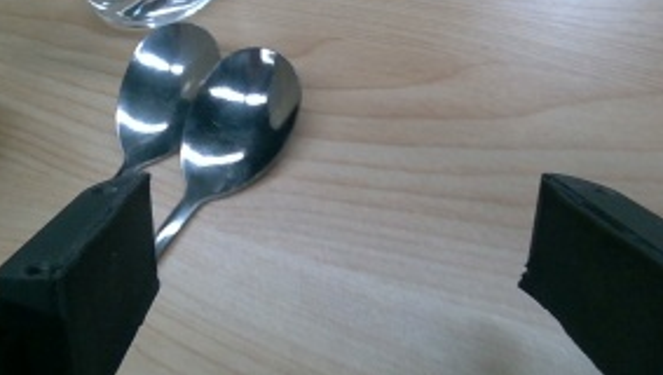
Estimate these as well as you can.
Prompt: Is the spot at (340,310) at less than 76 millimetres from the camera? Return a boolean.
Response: false

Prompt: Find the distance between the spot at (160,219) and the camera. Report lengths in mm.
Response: 155

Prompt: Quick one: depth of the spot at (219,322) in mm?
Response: 137

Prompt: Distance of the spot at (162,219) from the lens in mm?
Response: 155

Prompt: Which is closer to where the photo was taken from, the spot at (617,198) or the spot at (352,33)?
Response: spot at (617,198)

